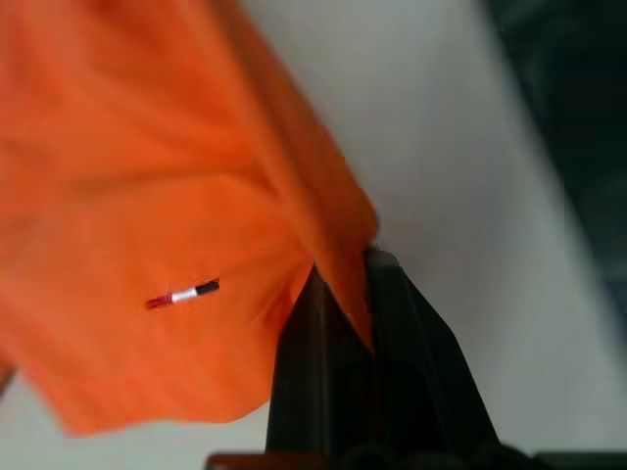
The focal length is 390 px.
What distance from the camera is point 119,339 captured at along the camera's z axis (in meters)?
0.15

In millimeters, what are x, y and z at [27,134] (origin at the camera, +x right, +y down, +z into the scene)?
(-116, -41, 157)

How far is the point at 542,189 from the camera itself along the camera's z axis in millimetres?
144

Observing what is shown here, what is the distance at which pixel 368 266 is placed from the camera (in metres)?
0.08

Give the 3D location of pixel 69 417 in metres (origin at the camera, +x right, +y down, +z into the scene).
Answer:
(-0.109, 0.083, 0.172)

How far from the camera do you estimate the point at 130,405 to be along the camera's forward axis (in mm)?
161

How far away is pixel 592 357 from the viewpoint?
0.13 metres

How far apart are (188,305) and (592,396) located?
143 mm

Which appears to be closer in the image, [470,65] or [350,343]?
[350,343]

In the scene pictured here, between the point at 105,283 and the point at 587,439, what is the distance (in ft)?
0.61

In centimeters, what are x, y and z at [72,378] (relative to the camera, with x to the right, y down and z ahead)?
(-10.4, 6.3, 16.7)

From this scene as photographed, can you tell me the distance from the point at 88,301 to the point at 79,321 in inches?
0.44

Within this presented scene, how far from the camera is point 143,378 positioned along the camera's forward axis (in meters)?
0.15

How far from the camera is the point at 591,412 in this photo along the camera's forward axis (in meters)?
0.13

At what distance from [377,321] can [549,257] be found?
0.10 meters

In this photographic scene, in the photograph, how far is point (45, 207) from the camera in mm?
159

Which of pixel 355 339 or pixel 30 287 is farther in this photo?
pixel 30 287

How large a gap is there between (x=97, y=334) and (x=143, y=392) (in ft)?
0.10

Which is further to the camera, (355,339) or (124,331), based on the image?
(124,331)

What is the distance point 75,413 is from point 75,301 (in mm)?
55

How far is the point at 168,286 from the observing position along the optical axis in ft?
0.46
